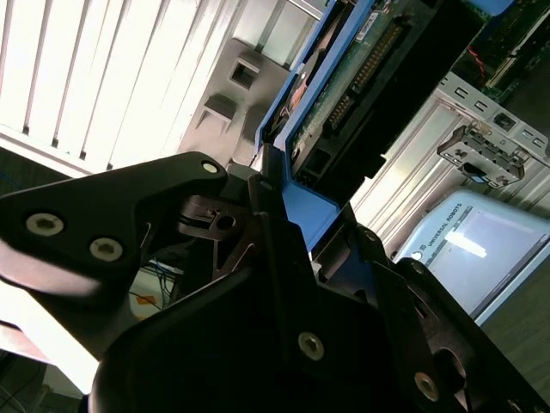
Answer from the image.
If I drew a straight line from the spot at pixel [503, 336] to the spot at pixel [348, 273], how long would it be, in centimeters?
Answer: 243.6 cm
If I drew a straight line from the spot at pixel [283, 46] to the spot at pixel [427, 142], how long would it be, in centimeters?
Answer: 23.8 cm
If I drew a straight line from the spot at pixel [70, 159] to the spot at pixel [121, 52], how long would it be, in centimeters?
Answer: 18.1 cm
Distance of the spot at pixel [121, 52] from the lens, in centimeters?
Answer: 42.0 cm
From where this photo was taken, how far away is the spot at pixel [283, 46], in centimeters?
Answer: 41.4 cm
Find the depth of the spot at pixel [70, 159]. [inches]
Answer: 19.5 in
